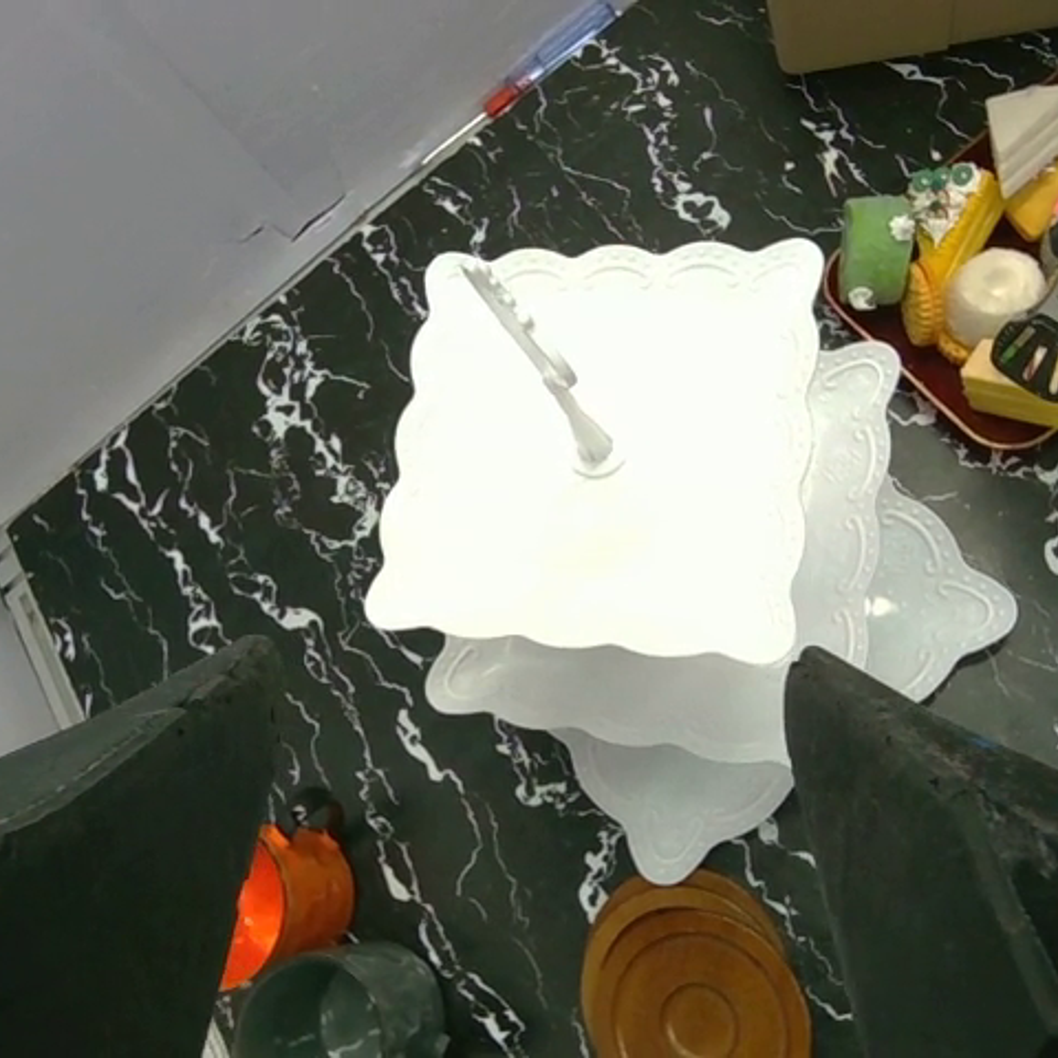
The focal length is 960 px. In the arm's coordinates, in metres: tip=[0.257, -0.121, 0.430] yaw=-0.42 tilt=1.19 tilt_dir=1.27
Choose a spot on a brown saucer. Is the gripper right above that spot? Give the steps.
Brown saucer: at (702, 997)
Where the gripper would land: (727, 762)
Error right in the picture ≈ -0.033 m
Error up in the picture ≈ -0.109 m
Picture right, in the arm's axes = (cos(yaw), sin(yaw)) = (cos(-0.42), sin(-0.42)) = (0.913, -0.408)
Picture up, in the arm's axes = (-sin(yaw), cos(yaw)) = (0.408, 0.913)
Move = error right × picture right + error up × picture up = -0.033 × (0.913, -0.408) + (-0.109) × (0.408, 0.913) = (-0.075, -0.086) m
Target = tip + move = (0.257, -0.121) + (-0.075, -0.086) = (0.182, -0.207) m
Length of the move = √((-0.075)² + (-0.086)²) = 0.114 m
Lined up (within 0.02 m)? 0.114 ≥ 0.02, so no
